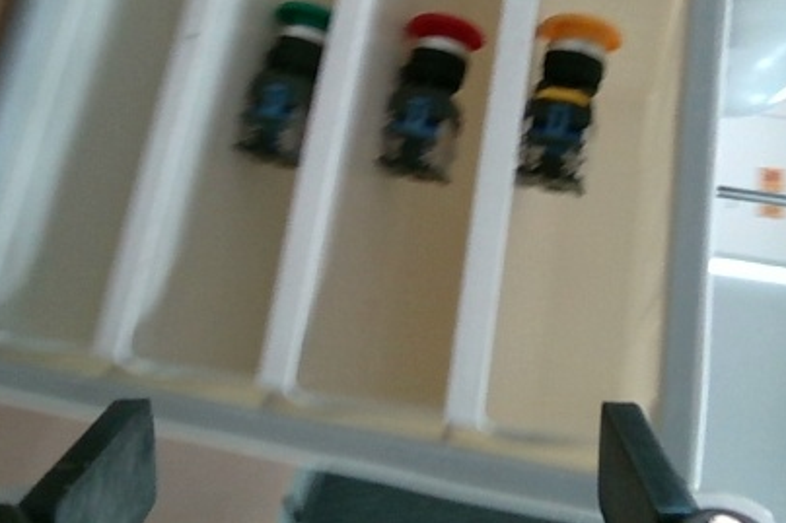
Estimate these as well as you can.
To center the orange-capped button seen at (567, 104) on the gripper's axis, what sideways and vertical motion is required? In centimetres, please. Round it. 7 cm right and 7 cm up
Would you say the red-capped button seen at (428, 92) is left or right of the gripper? right
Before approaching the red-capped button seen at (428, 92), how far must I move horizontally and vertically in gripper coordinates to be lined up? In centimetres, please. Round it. 1 cm right and 8 cm up
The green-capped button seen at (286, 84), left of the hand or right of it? left
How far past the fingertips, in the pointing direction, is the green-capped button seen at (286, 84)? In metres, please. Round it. 0.20 m
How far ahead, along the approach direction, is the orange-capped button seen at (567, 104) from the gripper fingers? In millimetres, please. 173 mm
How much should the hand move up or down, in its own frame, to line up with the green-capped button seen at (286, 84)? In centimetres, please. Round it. 8 cm up
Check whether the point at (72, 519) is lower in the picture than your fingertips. yes
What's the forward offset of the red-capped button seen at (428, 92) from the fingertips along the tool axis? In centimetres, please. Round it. 20 cm
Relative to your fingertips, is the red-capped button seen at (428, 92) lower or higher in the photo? higher
